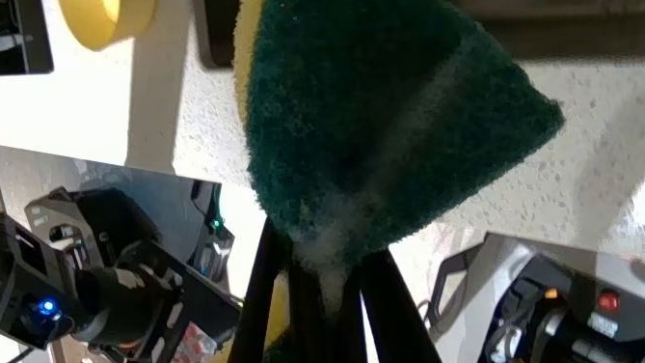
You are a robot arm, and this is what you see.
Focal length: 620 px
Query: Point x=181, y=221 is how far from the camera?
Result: Around 209.0 centimetres.
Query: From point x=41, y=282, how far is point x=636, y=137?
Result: It's about 47.7 centimetres.
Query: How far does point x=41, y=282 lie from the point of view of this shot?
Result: Its depth is about 53.8 centimetres.
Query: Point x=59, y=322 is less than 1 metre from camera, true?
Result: yes
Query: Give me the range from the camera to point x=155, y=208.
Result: About 217.7 centimetres from the camera.
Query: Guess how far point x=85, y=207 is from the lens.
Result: It's roughly 219.8 centimetres from the lens.
